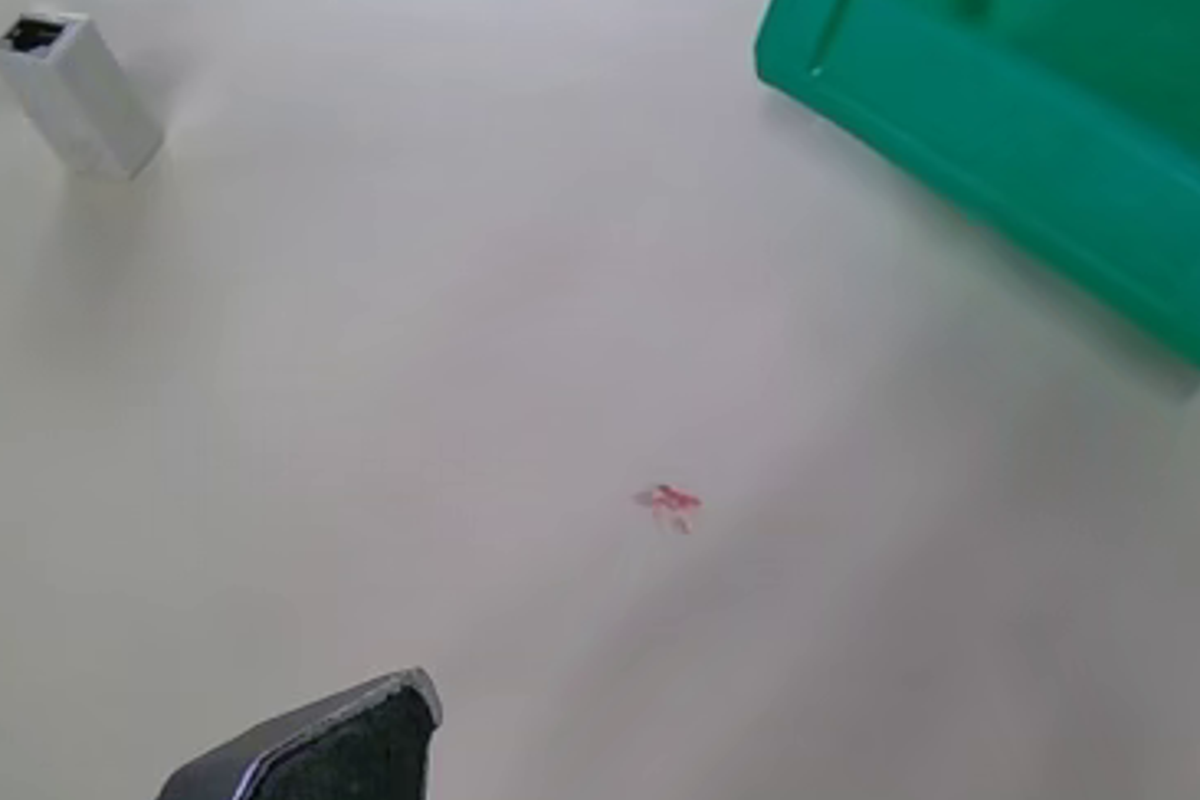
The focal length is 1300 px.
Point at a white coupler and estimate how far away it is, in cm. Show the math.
Location: (80, 93)
Edge pixels: (34, 127), (120, 67)
Span in the image = √((120 - 34)² + (127 - 67)²) = 105 px
Physical span ≈ 2.6 cm
Distance from the camera = focal length · physical span / span in the image = 1300 · 2.6 / 105 = 32.2 cm
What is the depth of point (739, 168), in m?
0.279
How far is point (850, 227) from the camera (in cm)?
26.8
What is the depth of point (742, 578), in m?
0.229
